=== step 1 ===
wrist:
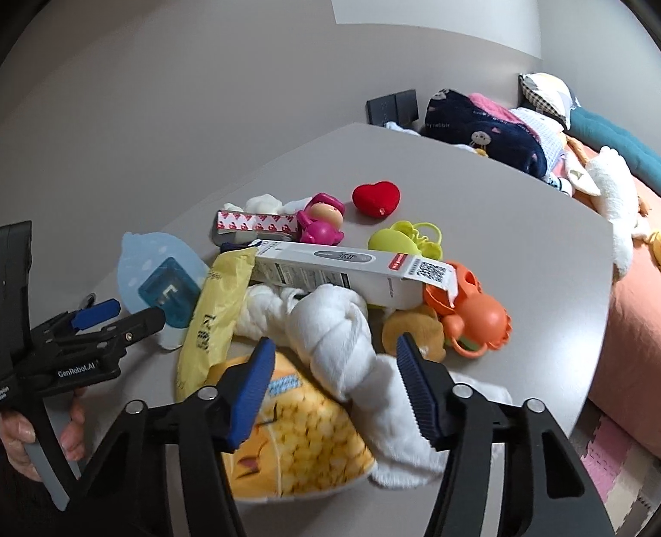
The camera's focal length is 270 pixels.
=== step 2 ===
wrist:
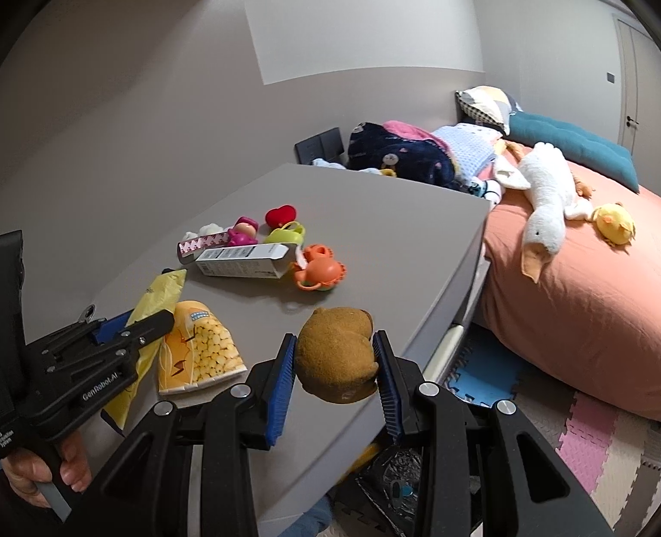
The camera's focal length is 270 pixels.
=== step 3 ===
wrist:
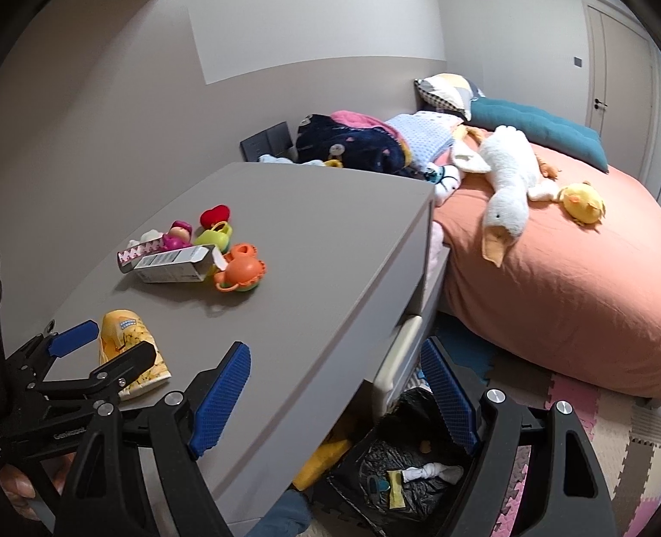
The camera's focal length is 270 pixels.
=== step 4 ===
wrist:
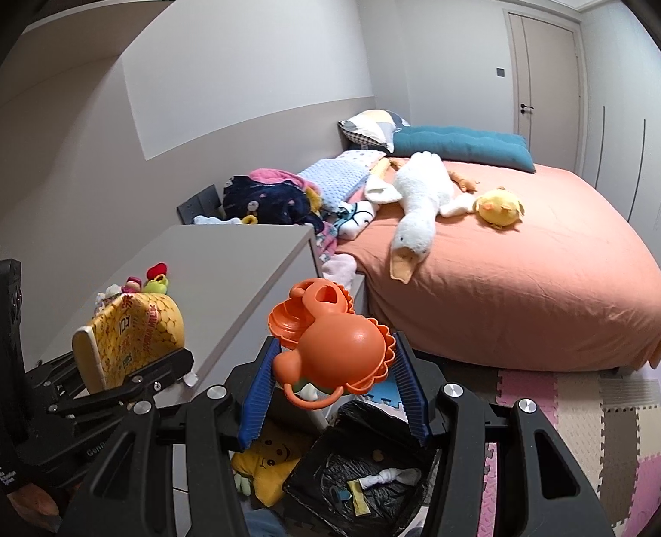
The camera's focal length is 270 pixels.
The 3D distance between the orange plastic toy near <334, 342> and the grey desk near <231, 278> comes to 35.2 cm.
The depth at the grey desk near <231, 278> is 41.2 cm.
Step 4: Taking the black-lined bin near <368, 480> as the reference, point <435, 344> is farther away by 29.7 cm.
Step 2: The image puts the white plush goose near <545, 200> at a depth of 64.8 cm.
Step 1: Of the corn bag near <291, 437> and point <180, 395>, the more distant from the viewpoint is point <180, 395>.
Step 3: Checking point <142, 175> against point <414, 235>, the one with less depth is point <414, 235>.
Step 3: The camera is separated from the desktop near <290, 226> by 33.2 cm.
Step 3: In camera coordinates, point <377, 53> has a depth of 93.6 cm.
